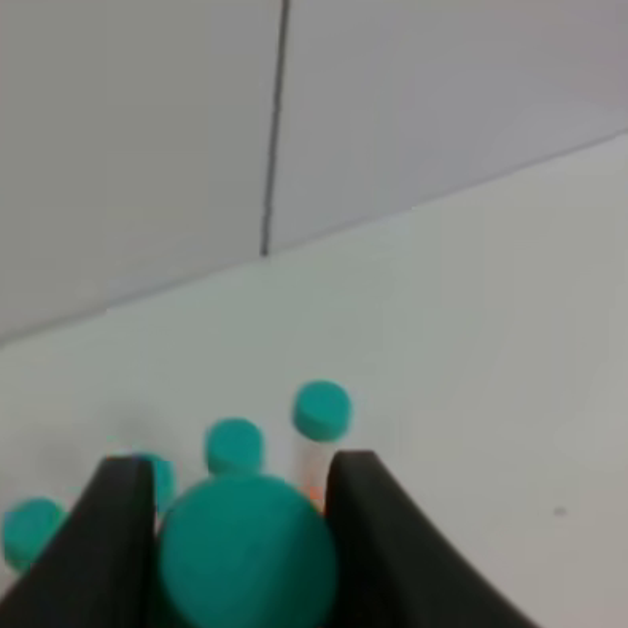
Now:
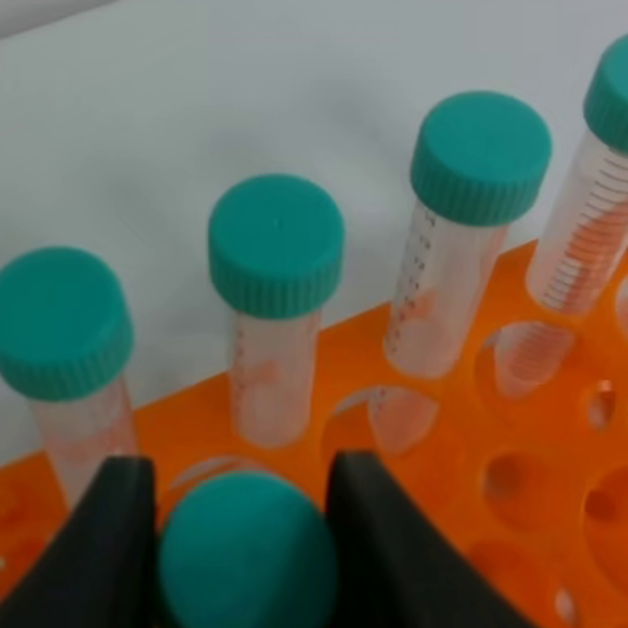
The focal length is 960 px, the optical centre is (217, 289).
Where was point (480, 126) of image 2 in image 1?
hidden
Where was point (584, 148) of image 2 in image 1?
hidden
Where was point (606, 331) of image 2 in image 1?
hidden
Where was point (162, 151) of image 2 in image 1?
[18, 479]
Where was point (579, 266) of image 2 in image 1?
hidden
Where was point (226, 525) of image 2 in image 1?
moved
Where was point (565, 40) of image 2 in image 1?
[292, 394]
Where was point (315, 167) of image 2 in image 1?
hidden
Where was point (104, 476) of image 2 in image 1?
on the gripper
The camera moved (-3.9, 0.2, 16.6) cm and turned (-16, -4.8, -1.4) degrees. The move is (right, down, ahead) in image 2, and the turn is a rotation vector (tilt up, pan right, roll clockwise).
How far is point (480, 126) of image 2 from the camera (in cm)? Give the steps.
In image 1: hidden, so can't triangulate
Depth ≈ 15.9 cm
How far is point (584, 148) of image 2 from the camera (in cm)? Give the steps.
In image 1: hidden, so can't triangulate
Depth ≈ 17.9 cm
